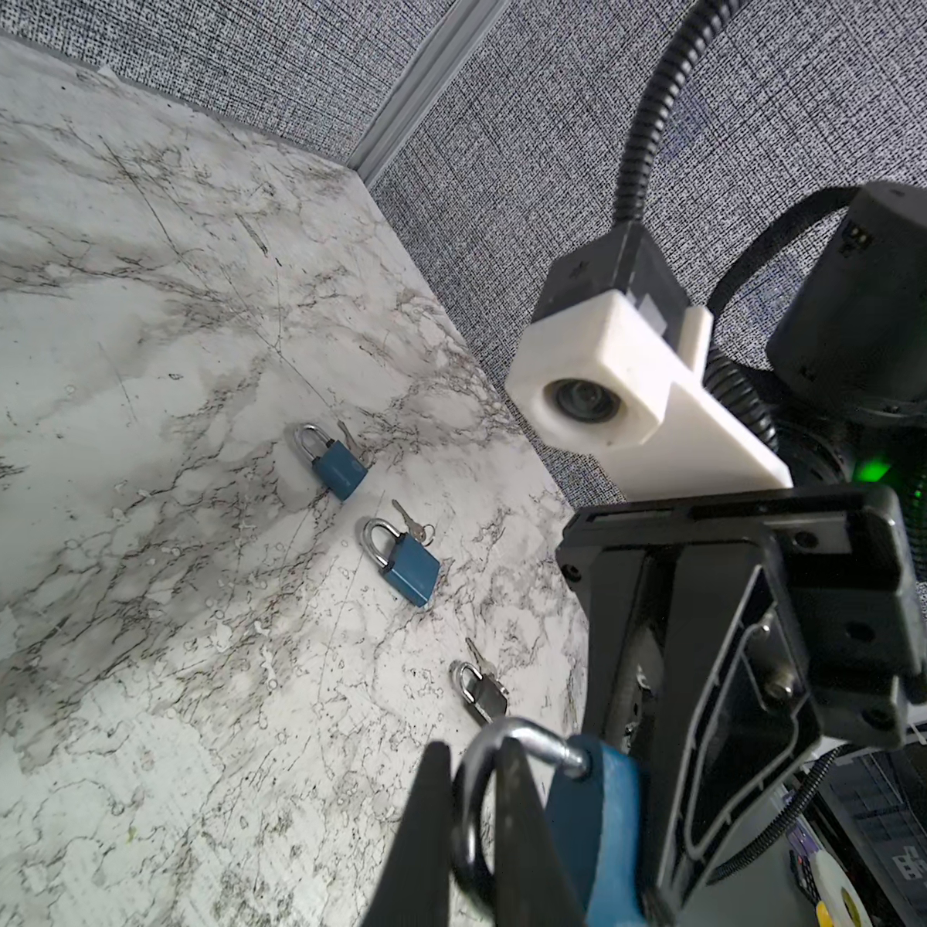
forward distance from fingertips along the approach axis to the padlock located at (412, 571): 0.266 m.
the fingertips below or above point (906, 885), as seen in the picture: Above.
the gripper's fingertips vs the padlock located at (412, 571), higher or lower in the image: Lower.
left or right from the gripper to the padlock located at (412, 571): Left.
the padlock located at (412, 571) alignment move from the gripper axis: Left 0.039 m; down 0.154 m.
